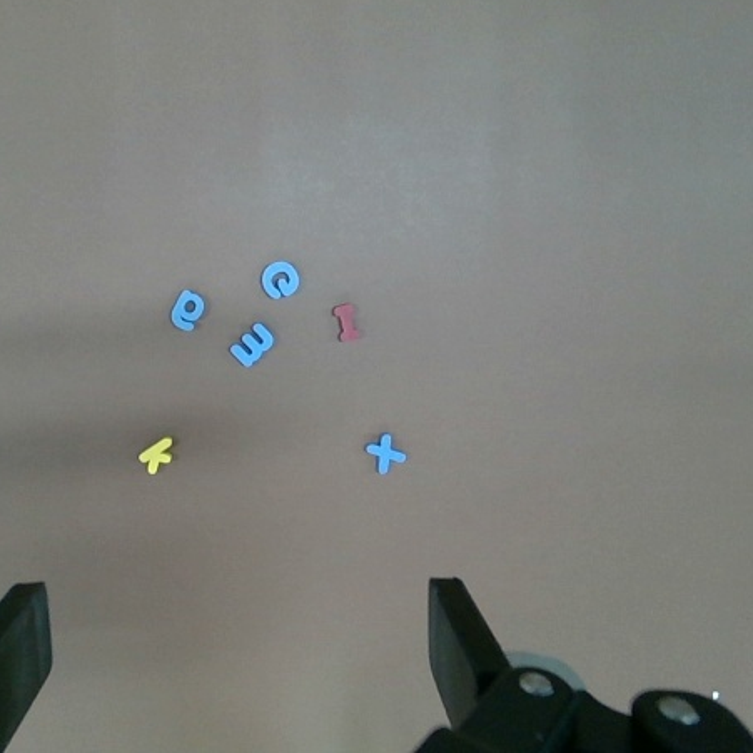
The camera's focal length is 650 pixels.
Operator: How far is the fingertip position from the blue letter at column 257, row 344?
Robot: About 0.41 metres.
